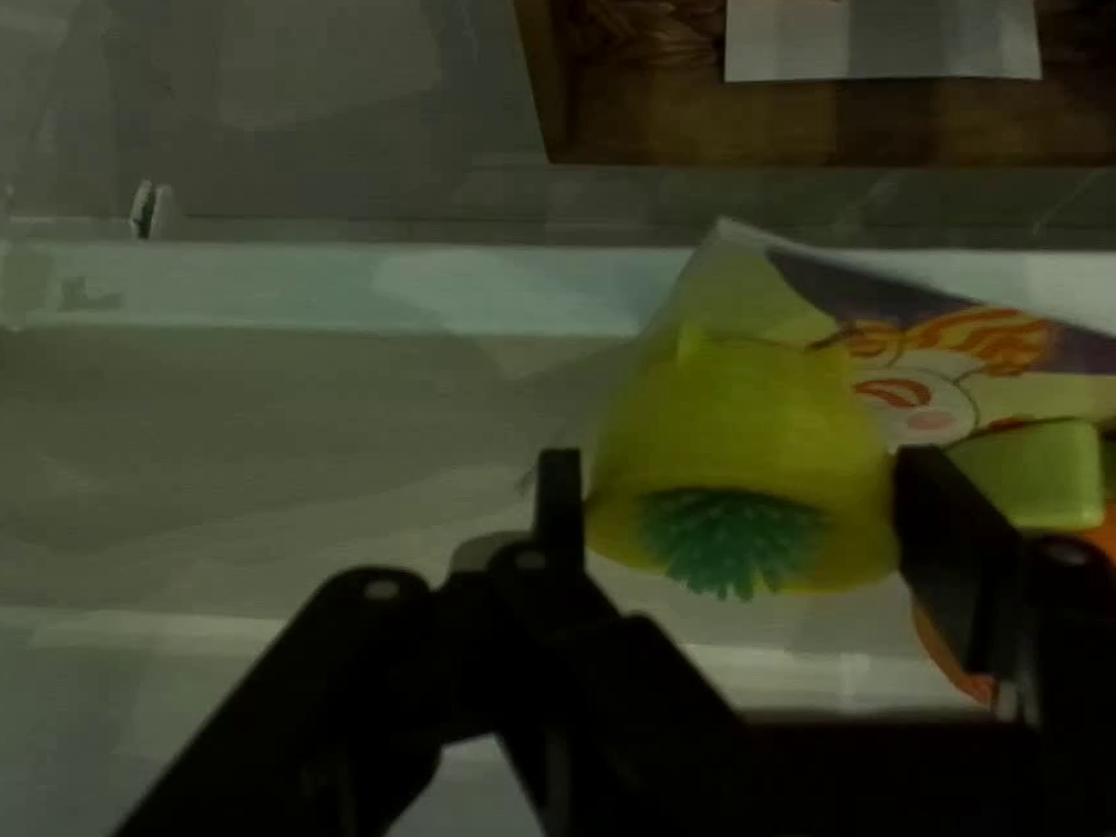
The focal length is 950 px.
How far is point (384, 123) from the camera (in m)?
0.563
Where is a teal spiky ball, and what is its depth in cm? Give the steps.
Location: (729, 540)
Endpoints: (641, 540), (818, 549)
Span in the image = √((818 − 641)² + (549 − 540)²) = 177 px
True span ≈ 3.0 cm
Distance = focal length × true span / span in the image = 950 × 3.0 / 177 = 16.1 cm
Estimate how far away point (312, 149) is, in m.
0.582
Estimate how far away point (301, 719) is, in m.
0.093
